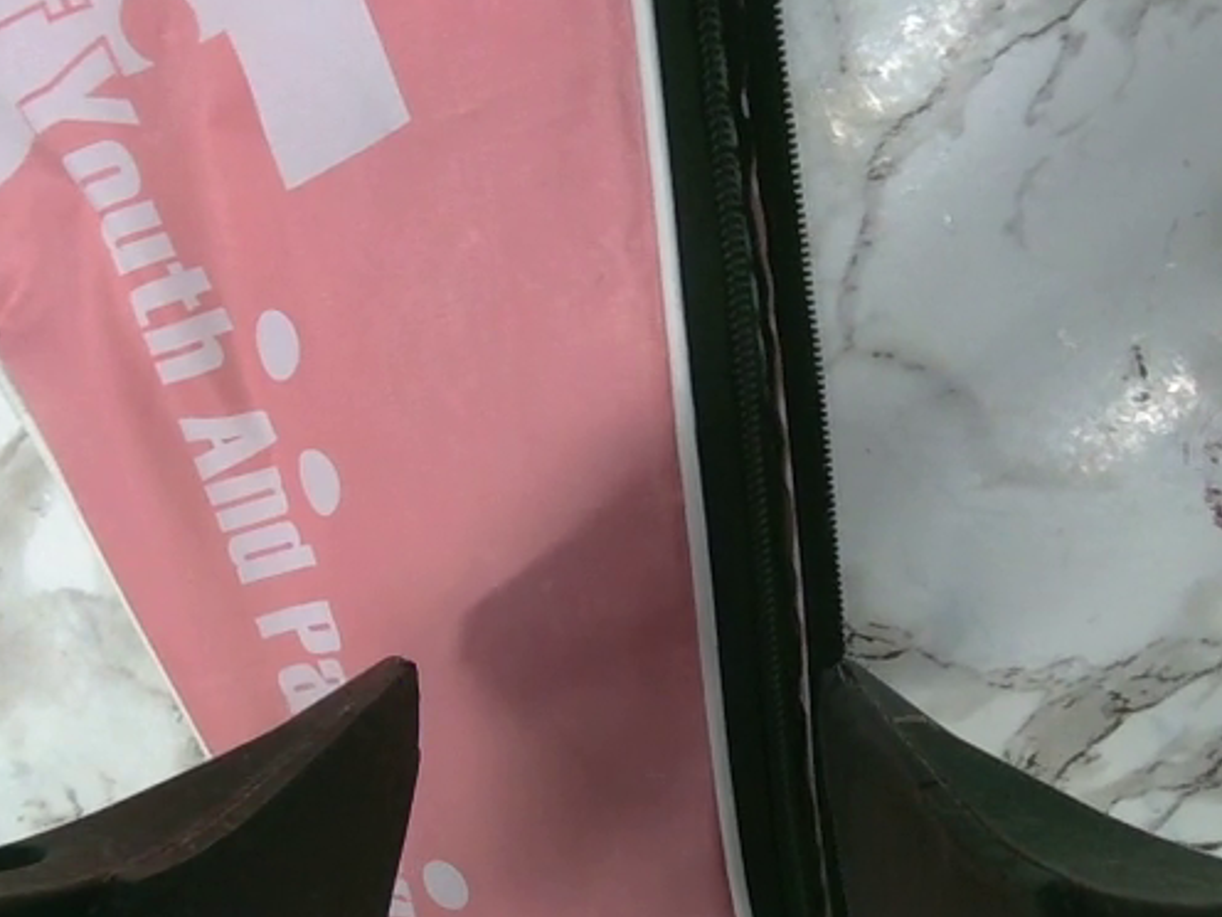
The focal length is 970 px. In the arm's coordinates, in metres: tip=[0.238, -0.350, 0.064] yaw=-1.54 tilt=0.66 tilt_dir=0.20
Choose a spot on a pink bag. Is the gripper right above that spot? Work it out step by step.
Pink bag: at (486, 449)
Spot straight below the gripper: (633, 654)
Error right in the image ≈ -0.024 m
Error up in the image ≈ 0.034 m
Image right, in the arm's axes = (cos(yaw), sin(yaw)) = (cos(-1.54), sin(-1.54)) = (0.031, -1.000)
Image up, in the arm's axes = (-sin(yaw), cos(yaw)) = (1.000, 0.031)
Move = error right × image right + error up × image up = -0.024 × (0.031, -1.000) + 0.034 × (1.000, 0.031) = (0.033, 0.025) m
Goal = tip + move = (0.238, -0.350) + (0.033, 0.025) = (0.271, -0.325) m
Distance to move = √(0.033² + 0.025²) = 0.041 m
Lined up (within 0.02 m)? 0.041 ≥ 0.02, so no
